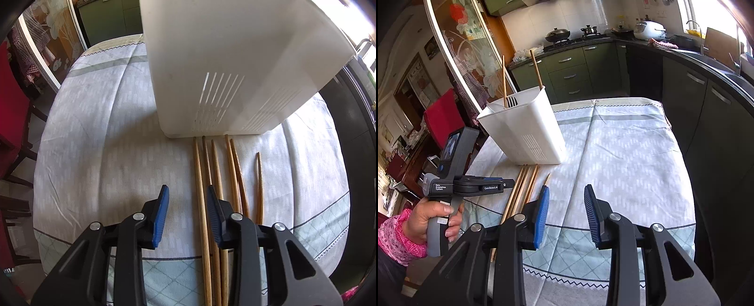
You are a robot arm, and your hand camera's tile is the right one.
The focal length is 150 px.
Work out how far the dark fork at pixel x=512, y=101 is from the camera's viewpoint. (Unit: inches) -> Depth: 10.5in.
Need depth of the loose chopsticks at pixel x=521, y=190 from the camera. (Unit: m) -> I'd say 0.292m.
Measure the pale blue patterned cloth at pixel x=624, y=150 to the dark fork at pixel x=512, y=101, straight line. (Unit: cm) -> The distance is about 25.4cm.
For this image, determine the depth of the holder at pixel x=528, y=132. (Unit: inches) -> Looks like 9.7in.
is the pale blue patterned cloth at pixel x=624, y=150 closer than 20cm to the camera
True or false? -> False
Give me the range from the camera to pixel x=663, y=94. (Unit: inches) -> It's 31.6in away.
